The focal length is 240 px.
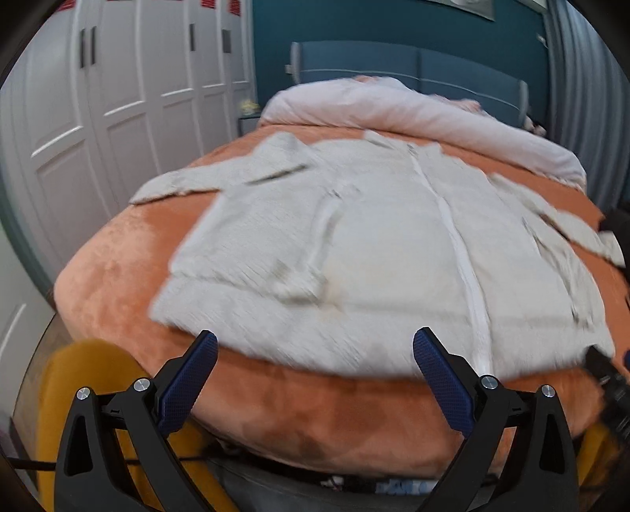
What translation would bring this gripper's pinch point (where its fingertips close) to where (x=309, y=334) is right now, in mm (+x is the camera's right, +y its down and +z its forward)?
(-4, 9, 18)

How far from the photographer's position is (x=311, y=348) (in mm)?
142

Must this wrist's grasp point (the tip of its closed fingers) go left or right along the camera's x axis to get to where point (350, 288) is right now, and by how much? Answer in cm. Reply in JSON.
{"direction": "right", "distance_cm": 2.4}

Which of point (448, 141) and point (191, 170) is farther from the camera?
point (448, 141)

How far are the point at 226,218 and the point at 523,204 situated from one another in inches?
20.19

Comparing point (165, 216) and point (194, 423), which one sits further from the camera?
point (165, 216)

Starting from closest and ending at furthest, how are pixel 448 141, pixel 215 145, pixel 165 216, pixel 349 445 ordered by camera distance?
pixel 349 445, pixel 165 216, pixel 448 141, pixel 215 145

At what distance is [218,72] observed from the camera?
4.153ft

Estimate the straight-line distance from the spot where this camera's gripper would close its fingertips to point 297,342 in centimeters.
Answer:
2.3

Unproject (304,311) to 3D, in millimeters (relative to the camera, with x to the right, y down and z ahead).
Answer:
(-8, 31, 162)

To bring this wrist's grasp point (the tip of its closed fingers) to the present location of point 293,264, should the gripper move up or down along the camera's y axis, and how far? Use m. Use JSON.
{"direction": "up", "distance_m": 0.035}

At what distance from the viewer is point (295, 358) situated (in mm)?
141

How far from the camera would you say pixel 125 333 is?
18.3 centimetres

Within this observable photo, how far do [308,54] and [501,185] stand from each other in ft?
5.93

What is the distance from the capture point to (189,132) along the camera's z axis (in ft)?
4.00

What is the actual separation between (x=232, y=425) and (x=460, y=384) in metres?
0.15

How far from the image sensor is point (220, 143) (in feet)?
5.20

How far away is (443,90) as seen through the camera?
1.29 m

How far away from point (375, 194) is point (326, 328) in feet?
0.67

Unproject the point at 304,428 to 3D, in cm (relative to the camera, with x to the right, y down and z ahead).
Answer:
(-0.9, 11.2, 14.0)

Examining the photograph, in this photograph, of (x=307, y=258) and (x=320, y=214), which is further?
(x=320, y=214)

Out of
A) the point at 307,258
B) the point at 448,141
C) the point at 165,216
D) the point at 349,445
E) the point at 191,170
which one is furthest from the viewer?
the point at 448,141

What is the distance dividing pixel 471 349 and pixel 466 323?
18mm

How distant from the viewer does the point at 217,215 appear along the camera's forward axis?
261mm

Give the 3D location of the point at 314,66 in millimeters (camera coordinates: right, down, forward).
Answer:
(-16, -1521, 1422)

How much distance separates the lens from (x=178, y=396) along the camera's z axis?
67 millimetres

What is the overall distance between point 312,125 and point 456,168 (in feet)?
2.47
